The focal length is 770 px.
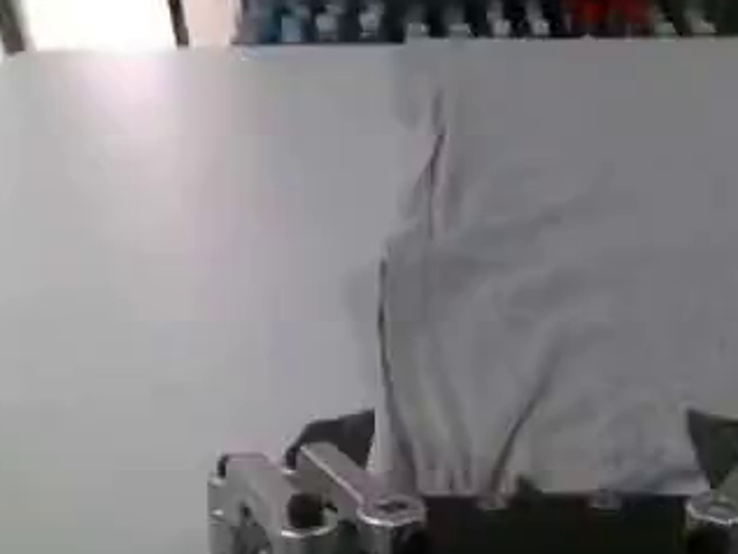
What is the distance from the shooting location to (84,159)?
16.78 inches

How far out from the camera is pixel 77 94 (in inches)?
19.90

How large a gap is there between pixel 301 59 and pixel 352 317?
0.303 metres

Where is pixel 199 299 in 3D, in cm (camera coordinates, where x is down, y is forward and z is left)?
(0.8, 31.3, 6.4)

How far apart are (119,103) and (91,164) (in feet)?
0.281

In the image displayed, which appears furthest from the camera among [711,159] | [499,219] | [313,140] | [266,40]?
[266,40]

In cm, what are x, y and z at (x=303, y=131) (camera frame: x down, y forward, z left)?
(-8.2, 44.0, 3.5)

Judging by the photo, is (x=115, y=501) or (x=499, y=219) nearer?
(x=115, y=501)

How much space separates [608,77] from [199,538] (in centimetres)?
39.1

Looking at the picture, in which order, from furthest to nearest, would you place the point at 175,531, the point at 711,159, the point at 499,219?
1. the point at 711,159
2. the point at 499,219
3. the point at 175,531

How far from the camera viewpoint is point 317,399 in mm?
259

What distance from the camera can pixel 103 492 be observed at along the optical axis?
0.236 meters

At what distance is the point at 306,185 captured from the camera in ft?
1.266

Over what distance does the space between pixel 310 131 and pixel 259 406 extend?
0.719 ft

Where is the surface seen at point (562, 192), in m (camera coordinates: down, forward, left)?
(-0.041, 0.364, -0.094)

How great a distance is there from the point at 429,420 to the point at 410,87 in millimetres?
297

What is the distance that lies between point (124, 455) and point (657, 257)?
0.213 m

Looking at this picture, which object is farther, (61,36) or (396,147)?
(61,36)

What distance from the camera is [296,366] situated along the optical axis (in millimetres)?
273

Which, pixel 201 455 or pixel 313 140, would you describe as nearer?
pixel 201 455

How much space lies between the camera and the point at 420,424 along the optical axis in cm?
24.5

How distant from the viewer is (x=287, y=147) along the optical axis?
1.389 feet

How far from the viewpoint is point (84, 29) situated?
202.5cm
